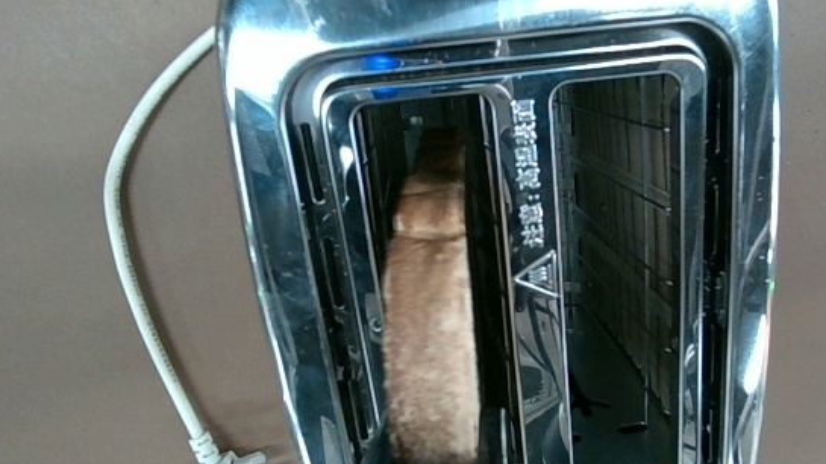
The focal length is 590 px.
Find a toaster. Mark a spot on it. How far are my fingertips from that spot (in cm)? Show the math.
Where the fingertips would meet: pixel (445, 444), depth ~ 16.4 cm
Toaster: pixel (570, 9), depth ~ 14.6 cm
Forward = object depth - fingertip depth = 14.6 - 16.4 = -1.8 cm
Right of the fingertips ~ 3.2 cm
Down from the fingertips ~ -11.5 cm
Total distance = sqrt(forward**2 + right**2 + down**2) = sqrt((-1.8)**2 + 3.2**2 + (-11.5)**2) = 12.1 cm
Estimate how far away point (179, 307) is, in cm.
34.2
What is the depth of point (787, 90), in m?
0.355
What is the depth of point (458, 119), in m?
0.167
